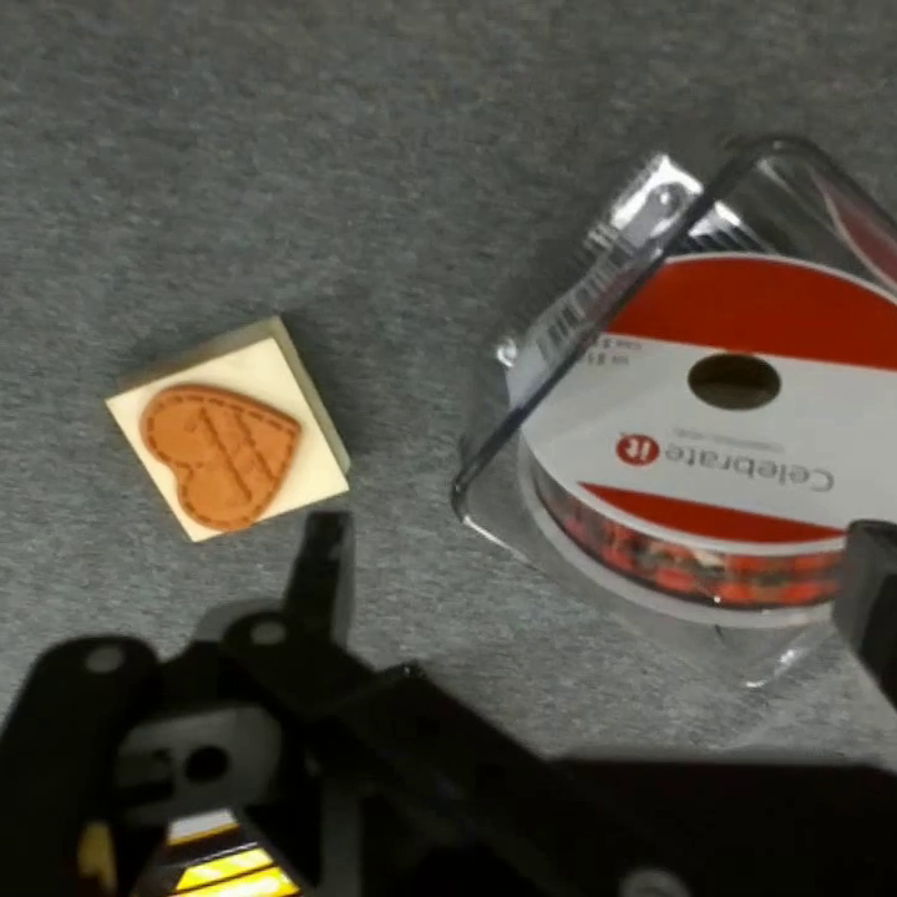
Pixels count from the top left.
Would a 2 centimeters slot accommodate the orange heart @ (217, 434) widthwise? No
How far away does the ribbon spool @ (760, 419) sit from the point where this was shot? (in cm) ~18.5 centimeters
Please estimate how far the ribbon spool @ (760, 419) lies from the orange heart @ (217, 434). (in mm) ~141 millimeters
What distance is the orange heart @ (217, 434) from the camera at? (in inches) ~9.8 inches
